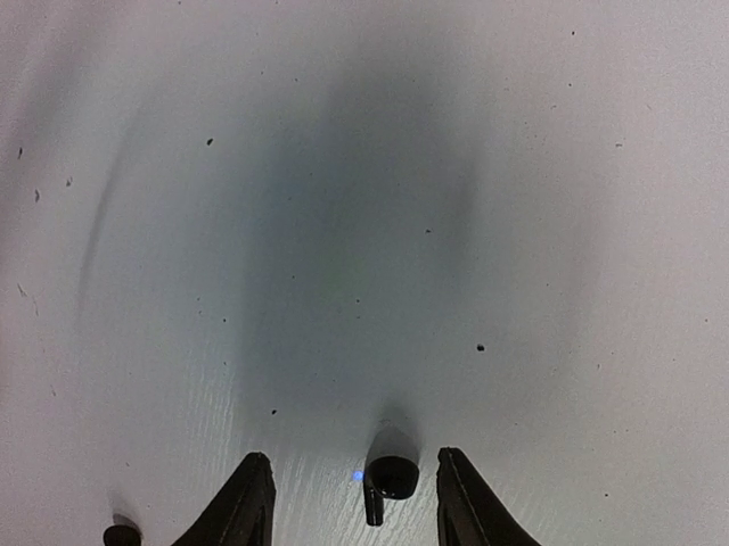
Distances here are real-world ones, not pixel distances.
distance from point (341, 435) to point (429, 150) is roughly 10.3 cm
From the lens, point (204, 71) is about 13.8 cm away.
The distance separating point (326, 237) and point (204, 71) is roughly 8.9 cm.
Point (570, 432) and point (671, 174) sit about 10.8 cm from each other.
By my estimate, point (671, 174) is 11.7 cm from the camera.
